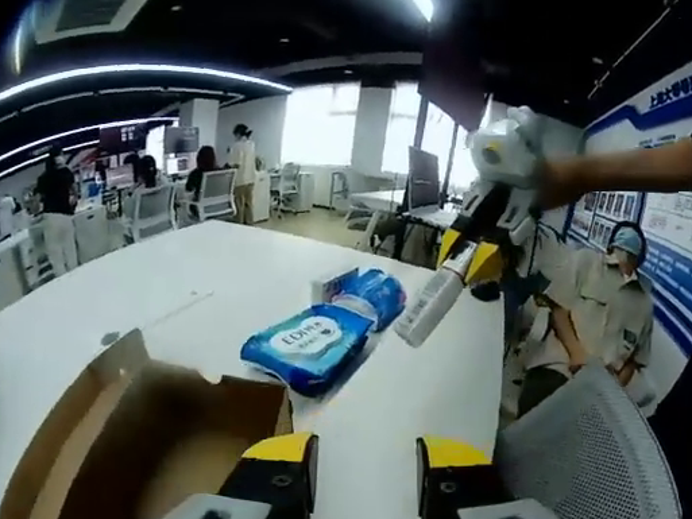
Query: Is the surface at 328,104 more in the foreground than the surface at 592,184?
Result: no
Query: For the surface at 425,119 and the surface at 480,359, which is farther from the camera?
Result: the surface at 425,119
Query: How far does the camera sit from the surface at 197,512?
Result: about 1.5 inches
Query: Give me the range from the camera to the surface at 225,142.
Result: about 188.6 inches
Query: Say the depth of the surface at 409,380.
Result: about 14.1 inches
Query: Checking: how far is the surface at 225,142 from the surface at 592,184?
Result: about 223.3 inches
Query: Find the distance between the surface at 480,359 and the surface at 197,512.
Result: about 18.4 inches
